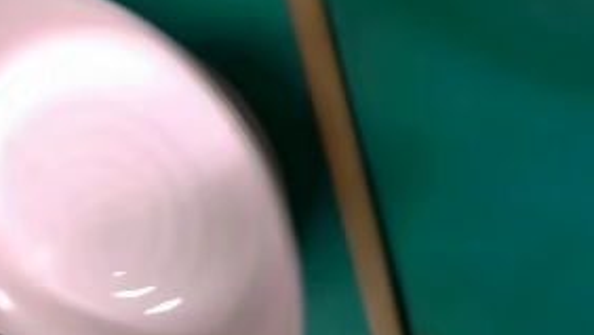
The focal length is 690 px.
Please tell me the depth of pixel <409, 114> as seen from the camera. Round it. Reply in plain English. It's roughly 0.16 meters from the lens.
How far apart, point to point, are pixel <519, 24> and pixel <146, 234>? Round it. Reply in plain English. The distance is about 0.10 meters.
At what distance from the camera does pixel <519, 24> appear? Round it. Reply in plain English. Around 0.15 meters.
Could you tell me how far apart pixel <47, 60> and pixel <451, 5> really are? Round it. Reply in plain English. That's roughly 0.09 meters.
